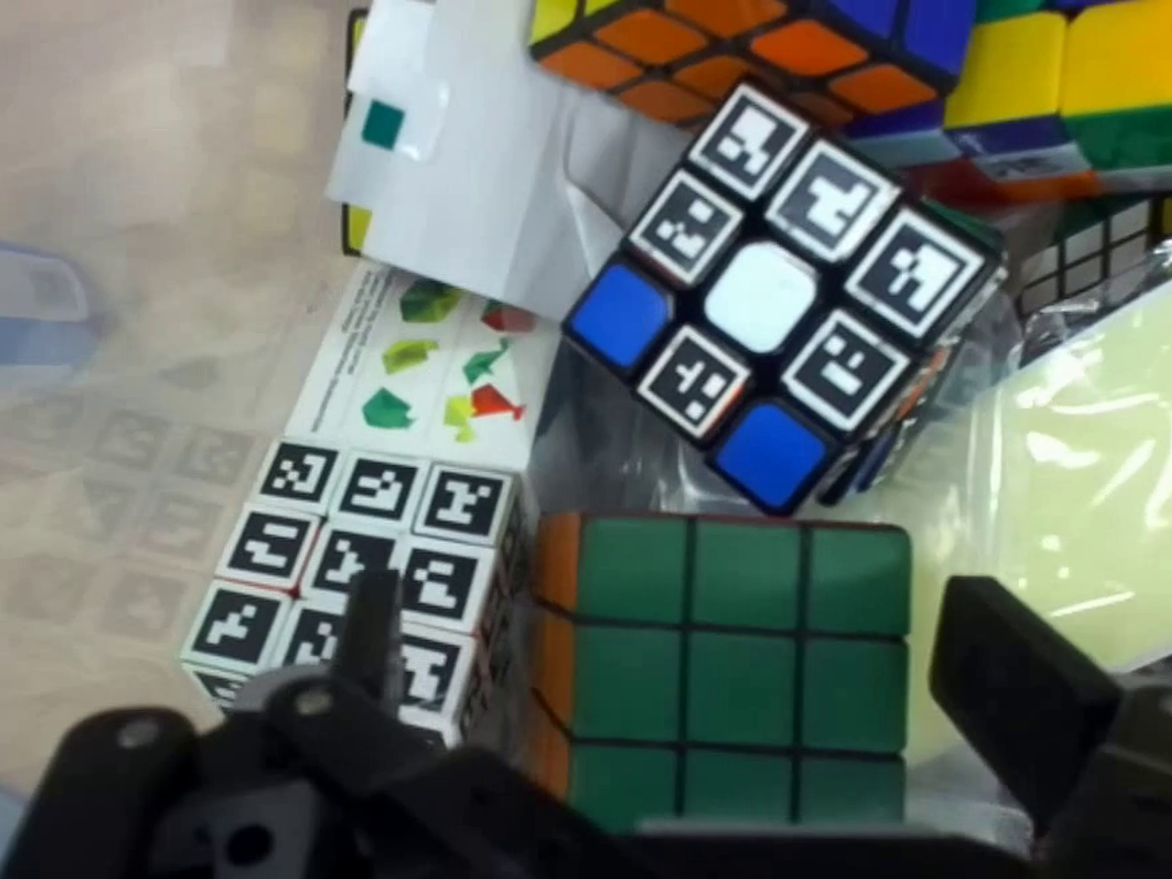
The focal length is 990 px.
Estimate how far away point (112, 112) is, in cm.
34.6
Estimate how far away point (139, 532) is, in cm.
36.9
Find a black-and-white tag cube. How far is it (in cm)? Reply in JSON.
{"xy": [698, 378], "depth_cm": 17.2}
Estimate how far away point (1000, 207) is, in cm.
21.8
